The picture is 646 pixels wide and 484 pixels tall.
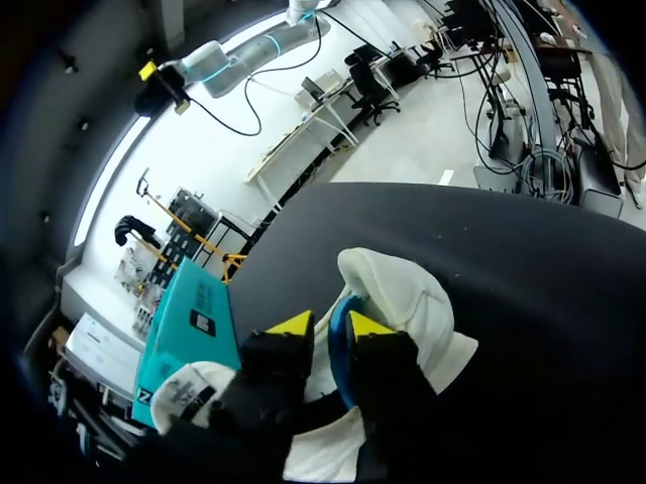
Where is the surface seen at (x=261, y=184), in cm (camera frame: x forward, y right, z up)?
(262.5, -85.4, 70.1)

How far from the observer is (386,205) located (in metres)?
0.312

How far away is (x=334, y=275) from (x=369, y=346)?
221 mm

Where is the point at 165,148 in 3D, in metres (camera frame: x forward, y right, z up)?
(2.096, -2.234, 1.225)

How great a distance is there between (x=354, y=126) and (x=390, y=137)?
1.200 metres

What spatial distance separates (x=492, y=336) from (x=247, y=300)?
44.6 cm

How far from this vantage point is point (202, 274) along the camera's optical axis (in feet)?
1.702

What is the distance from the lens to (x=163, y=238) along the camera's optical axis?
2.113m

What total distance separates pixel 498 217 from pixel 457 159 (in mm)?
1485

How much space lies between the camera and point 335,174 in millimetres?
2650

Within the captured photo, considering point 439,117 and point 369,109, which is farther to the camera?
point 369,109

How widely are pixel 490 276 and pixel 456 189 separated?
0.131 meters

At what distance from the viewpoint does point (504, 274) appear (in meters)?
0.136

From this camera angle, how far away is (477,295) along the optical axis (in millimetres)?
145

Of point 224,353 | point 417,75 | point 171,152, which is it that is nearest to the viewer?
point 224,353

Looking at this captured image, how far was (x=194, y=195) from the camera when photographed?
245.4 centimetres

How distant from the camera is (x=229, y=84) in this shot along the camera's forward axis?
436 mm

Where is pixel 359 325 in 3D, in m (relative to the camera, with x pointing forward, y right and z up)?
(0.091, 0.015, -0.040)

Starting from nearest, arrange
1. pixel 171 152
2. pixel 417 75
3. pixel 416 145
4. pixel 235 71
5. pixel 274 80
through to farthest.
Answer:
pixel 235 71 → pixel 416 145 → pixel 171 152 → pixel 274 80 → pixel 417 75

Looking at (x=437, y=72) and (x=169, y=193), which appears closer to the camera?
(x=169, y=193)

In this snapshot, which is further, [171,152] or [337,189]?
[171,152]

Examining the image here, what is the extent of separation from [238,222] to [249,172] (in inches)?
29.28

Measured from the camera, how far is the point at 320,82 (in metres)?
2.715
